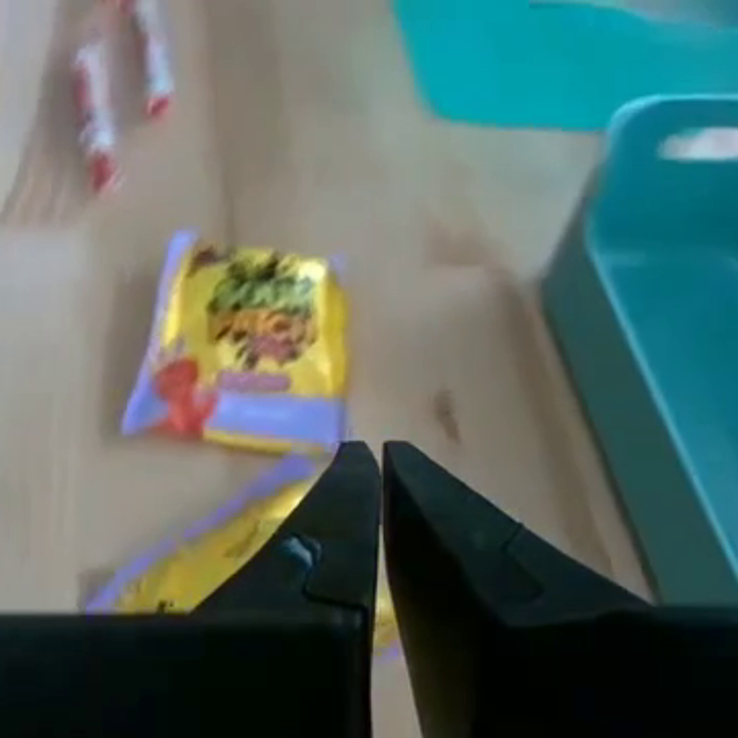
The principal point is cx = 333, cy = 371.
Input: Measured from the camera, what are the coordinates of the yellow candy packet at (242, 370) along x forward, y left, z up? Please use inches.
Output: (8.8, 1.1, -0.1)
